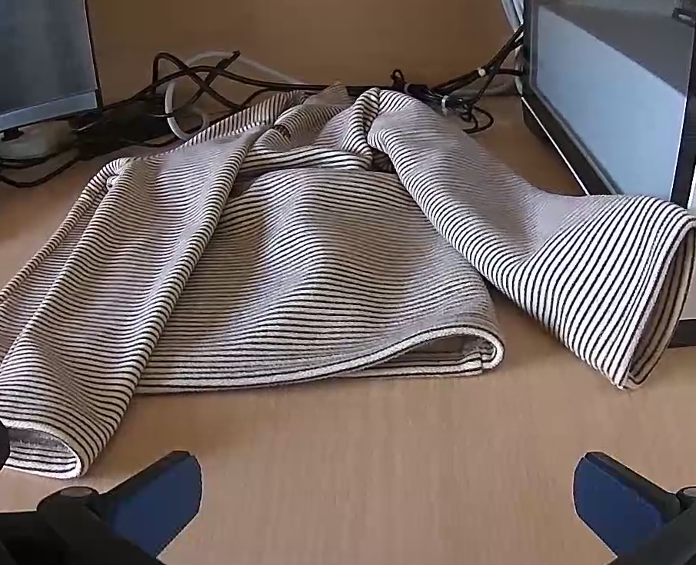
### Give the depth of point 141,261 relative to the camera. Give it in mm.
Approximately 346 mm.

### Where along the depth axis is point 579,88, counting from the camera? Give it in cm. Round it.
Approximately 38 cm.

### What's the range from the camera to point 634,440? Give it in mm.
Approximately 216 mm.

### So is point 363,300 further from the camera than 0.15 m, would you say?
Yes.

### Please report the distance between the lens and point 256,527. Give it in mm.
Approximately 205 mm.

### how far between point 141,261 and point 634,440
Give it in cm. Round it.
Approximately 30 cm.

